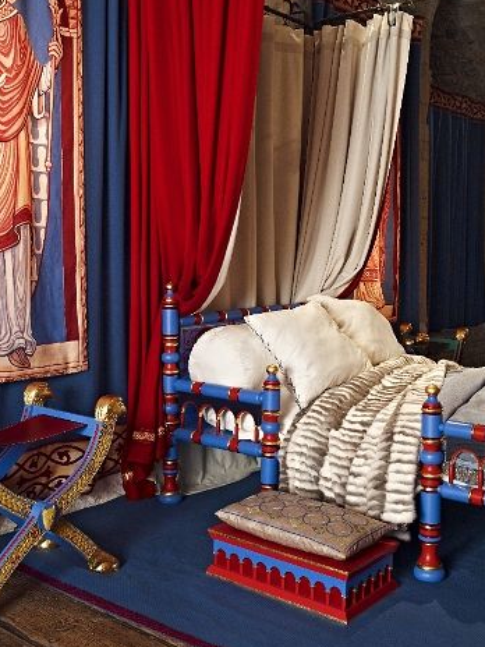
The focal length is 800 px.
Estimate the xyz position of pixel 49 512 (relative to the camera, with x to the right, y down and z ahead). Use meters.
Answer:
(-0.67, 0.66, 2.80)

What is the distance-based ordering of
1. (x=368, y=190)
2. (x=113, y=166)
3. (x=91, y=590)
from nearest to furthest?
1. (x=91, y=590)
2. (x=113, y=166)
3. (x=368, y=190)

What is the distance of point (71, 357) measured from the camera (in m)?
3.53

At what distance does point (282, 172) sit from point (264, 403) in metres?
1.70

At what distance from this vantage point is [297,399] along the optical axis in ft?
11.5

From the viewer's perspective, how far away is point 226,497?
3.85 meters

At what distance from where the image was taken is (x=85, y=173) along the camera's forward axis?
352cm

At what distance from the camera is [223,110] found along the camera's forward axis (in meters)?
3.35

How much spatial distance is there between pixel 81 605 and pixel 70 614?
7 cm

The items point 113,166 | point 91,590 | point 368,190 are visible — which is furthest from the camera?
point 368,190

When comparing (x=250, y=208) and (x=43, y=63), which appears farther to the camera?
(x=250, y=208)

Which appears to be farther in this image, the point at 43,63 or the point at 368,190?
the point at 368,190

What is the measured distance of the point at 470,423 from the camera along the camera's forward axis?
3.09 metres

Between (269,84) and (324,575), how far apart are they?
2.63m

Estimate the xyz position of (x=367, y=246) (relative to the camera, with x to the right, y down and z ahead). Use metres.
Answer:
(0.69, -0.43, 4.46)

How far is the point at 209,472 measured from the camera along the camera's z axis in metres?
4.07

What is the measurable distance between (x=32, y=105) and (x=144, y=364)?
1264 mm

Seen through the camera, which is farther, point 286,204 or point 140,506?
point 286,204

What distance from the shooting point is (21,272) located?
3306 millimetres

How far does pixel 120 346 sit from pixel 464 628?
6.18 feet

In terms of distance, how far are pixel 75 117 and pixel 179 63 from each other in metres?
0.51

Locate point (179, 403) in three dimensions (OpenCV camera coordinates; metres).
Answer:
(-0.30, 0.38, 3.76)

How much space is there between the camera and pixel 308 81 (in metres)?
4.69
